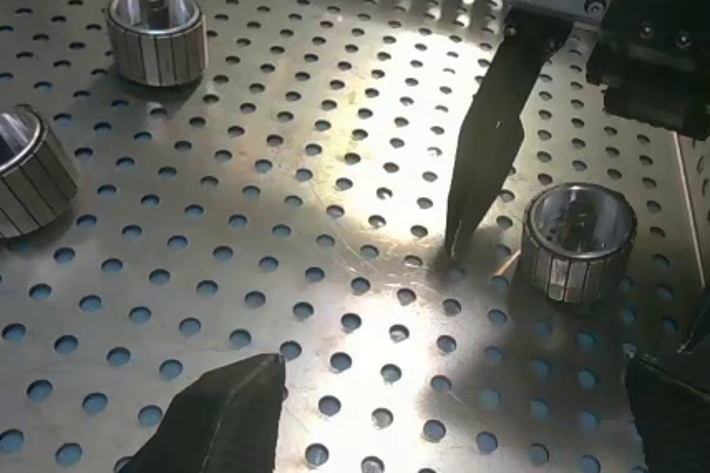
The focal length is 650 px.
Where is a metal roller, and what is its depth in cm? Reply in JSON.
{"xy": [158, 39], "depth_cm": 23.1}
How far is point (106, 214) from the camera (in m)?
0.207
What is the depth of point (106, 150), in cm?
22.5
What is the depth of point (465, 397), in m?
0.185
